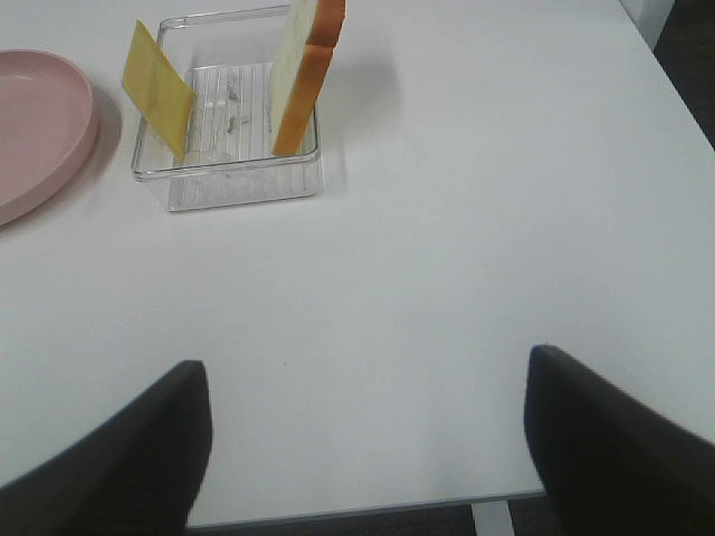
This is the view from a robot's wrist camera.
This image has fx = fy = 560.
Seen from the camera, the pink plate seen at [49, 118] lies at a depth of 49.0cm.
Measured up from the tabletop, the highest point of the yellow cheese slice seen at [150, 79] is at 7.4cm.
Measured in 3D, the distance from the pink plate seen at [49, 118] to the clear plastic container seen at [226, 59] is 16.2cm.
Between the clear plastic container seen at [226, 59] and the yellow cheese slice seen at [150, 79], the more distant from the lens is the clear plastic container.
